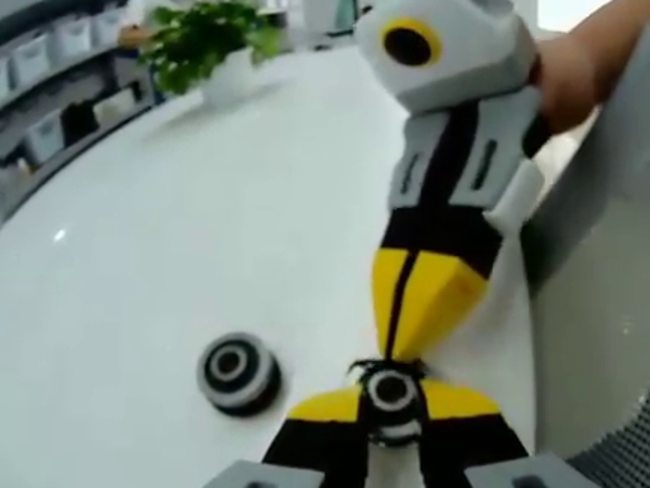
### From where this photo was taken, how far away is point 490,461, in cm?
The camera is 5.3 cm from point 490,461.

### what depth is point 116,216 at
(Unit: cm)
I'd say 36.2 cm.

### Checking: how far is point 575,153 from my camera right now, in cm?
Somewhere near 16.0 cm.

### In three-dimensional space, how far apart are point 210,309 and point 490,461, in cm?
Best guess: 19.1 cm.

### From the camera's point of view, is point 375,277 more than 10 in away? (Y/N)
N

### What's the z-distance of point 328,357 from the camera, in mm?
It's roughly 162 mm from the lens.

